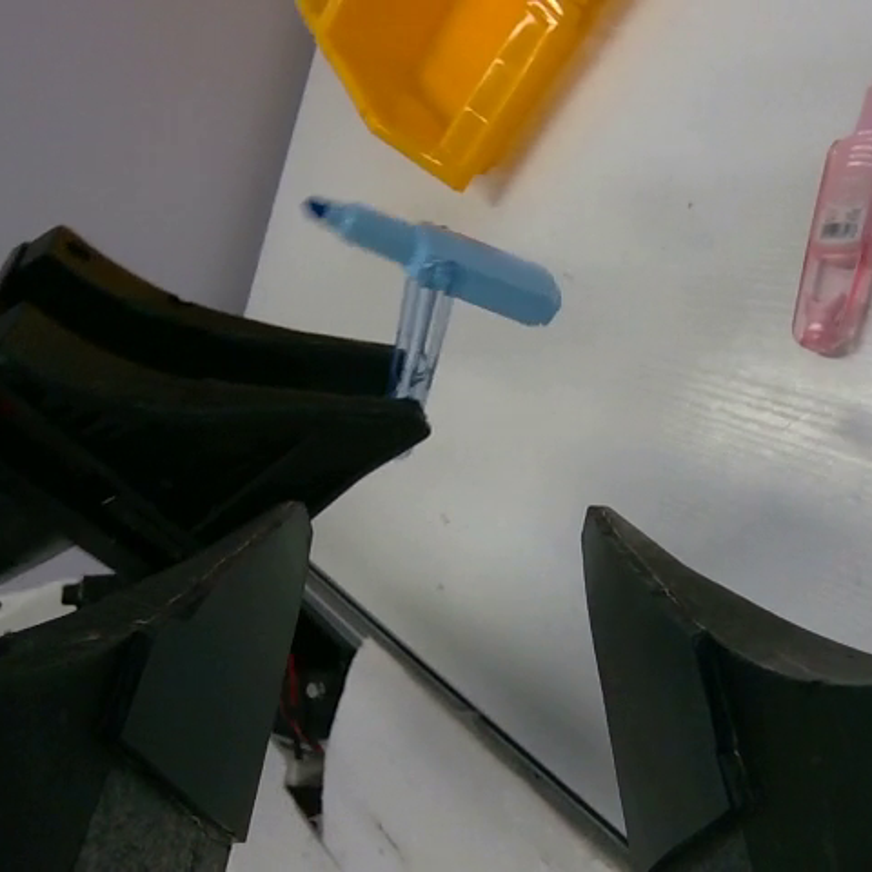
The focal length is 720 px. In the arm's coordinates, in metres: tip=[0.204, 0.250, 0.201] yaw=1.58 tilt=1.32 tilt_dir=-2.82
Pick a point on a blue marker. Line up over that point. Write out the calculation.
Blue marker: at (447, 264)
Spot straight below the gripper: (832, 578)
Offset right in the picture ≈ -0.019 m
Offset up in the picture ≈ 0.075 m
Picture right, in the arm's axes = (cos(yaw), sin(yaw)) = (cos(1.58), sin(1.58)) = (-0.009, 1.000)
Picture up, in the arm's axes = (-sin(yaw), cos(yaw)) = (-1.000, -0.009)
Move = offset right × picture right + offset up × picture up = -0.019 × (-0.009, 1.000) + 0.075 × (-1.000, -0.009) = (-0.075, -0.020) m
Goal = tip + move = (0.204, 0.250) + (-0.075, -0.020) = (0.129, 0.230) m
Length of the move = √((-0.075)² + (-0.020)²) = 0.078 m
Lined up already (within 0.02 m)? 0.078 ≥ 0.02, so no
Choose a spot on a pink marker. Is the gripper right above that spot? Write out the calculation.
Pink marker: at (863, 162)
Spot straight below the gripper: (832, 578)
Offset right in the picture ≈ 0.041 m
Offset up in the picture ≈ 0.150 m
Picture right, in the arm's axes = (cos(yaw), sin(yaw)) = (cos(1.58), sin(1.58)) = (-0.009, 1.000)
Picture up, in the arm's axes = (-sin(yaw), cos(yaw)) = (-1.000, -0.009)
Move = offset right × picture right + offset up × picture up = 0.041 × (-0.009, 1.000) + 0.150 × (-1.000, -0.009) = (-0.150, 0.040) m
Goal = tip + move = (0.204, 0.250) + (-0.150, 0.040) = (0.054, 0.290) m
Length of the move = √((-0.150)² + 0.040²) = 0.155 m
Lined up (within 0.02 m)? 0.155 ≥ 0.02, so no
